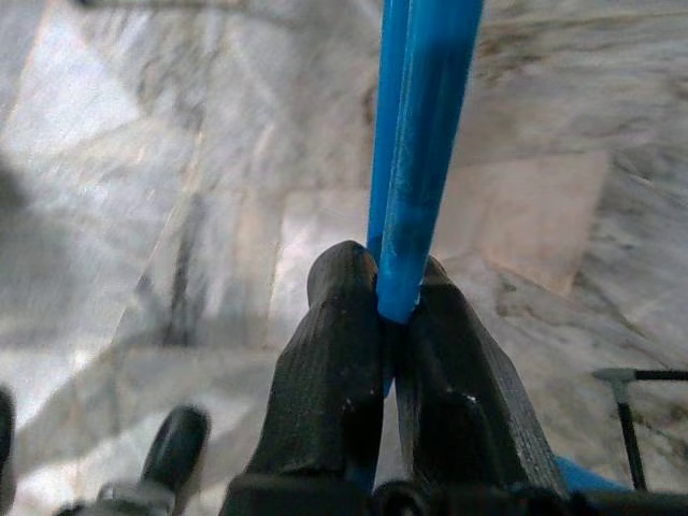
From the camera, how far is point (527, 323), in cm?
Relative to the camera, point (527, 323) sits at a depth of 81.9 centimetres.
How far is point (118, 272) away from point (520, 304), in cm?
The segment joining point (118, 272) and point (520, 304) has a length of 71.0 centimetres.
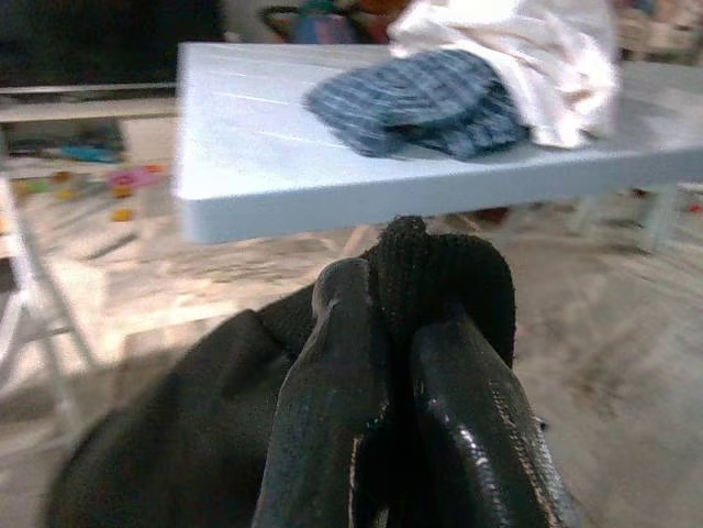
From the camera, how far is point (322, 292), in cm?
Relative to the camera, point (322, 292) sits at a depth of 8.3 centimetres.
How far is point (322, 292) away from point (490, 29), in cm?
The segment joining point (322, 292) and point (490, 29) has a length of 47.2 centimetres.
